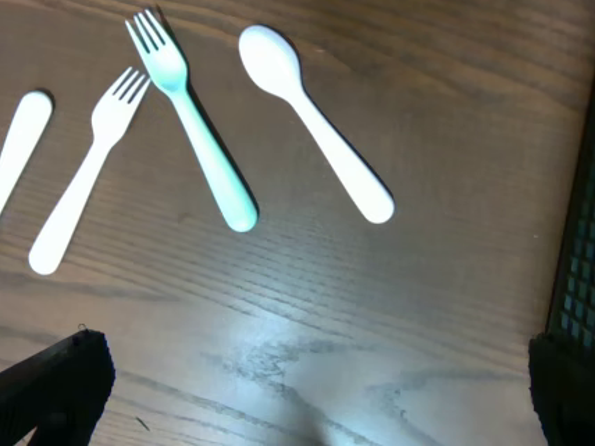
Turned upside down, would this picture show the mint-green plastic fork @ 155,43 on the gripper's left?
No.
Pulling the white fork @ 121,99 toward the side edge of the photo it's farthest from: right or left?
Right.
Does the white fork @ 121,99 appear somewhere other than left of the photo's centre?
No.
